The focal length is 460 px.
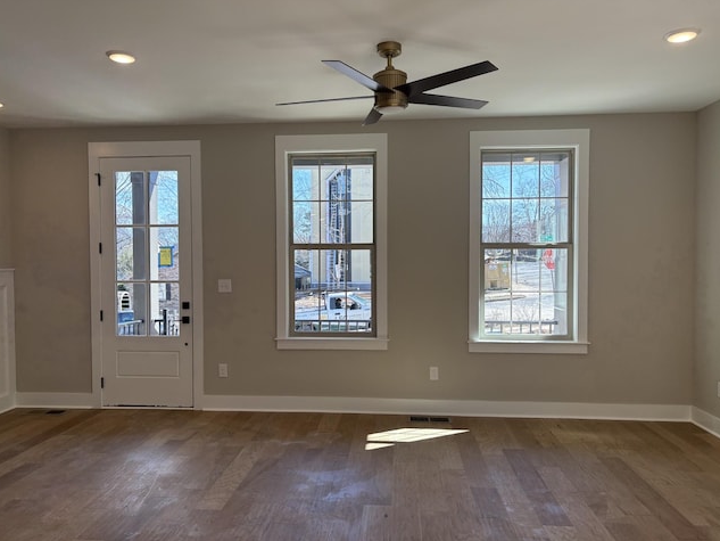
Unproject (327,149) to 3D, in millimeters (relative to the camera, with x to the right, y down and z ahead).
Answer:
(-299, -1093, 4147)

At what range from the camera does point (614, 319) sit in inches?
156

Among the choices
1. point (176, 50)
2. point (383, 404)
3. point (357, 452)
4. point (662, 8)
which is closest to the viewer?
point (662, 8)

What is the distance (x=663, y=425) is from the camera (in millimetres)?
3825

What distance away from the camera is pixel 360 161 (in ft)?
13.8

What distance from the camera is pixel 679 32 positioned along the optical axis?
2447mm

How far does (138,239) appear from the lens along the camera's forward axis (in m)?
4.30

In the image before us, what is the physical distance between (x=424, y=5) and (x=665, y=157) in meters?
2.89

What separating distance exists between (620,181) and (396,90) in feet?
8.25

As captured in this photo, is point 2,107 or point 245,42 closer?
point 245,42

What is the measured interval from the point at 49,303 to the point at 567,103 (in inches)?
195

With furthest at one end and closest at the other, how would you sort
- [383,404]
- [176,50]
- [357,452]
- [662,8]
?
[383,404] > [357,452] > [176,50] > [662,8]

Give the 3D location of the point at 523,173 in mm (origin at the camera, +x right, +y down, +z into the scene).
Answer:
(1469, -867, 4103)

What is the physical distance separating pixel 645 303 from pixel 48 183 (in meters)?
5.52

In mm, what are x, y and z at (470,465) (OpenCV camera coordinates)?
(751, 1323, 3116)

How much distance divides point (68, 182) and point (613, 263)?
5.00 m

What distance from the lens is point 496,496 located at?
8.90 feet

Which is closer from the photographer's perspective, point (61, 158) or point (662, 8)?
point (662, 8)

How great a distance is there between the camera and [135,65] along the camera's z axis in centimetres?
287

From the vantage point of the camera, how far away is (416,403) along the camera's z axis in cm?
413

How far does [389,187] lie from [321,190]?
0.64 metres

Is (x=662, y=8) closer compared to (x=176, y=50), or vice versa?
(x=662, y=8)

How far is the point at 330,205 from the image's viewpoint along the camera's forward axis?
14.0ft
